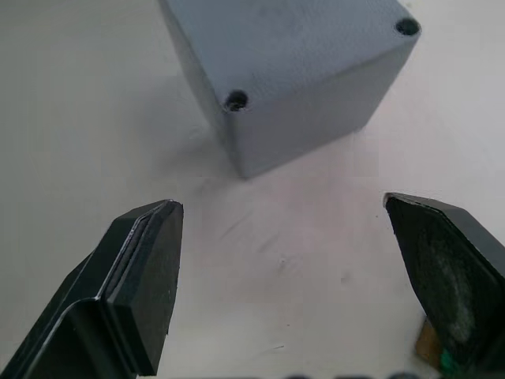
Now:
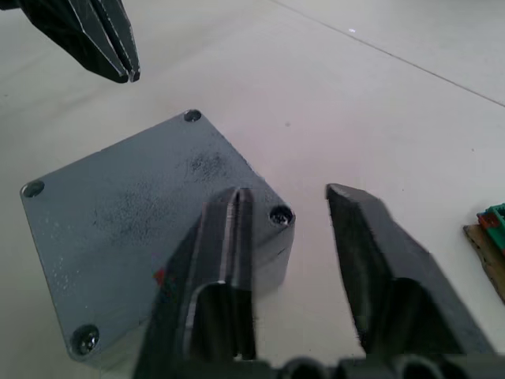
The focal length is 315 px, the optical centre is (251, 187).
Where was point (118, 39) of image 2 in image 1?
out of view
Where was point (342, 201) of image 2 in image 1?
on the gripper
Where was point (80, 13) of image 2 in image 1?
out of view
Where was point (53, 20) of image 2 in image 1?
out of view
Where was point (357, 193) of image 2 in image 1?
on the gripper
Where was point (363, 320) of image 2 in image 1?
on the gripper
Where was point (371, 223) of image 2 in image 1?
on the gripper
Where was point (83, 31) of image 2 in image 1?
out of view
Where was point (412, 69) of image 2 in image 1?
out of view
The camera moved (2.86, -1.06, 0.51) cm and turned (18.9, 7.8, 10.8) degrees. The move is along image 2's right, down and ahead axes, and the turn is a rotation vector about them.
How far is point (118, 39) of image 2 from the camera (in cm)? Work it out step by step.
Match in image 1: out of view, so can't triangulate
Depth ≈ 10.9 cm
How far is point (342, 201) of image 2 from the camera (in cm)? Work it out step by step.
Match in image 1: it moves with the camera, so can't triangulate
Depth ≈ 8.6 cm
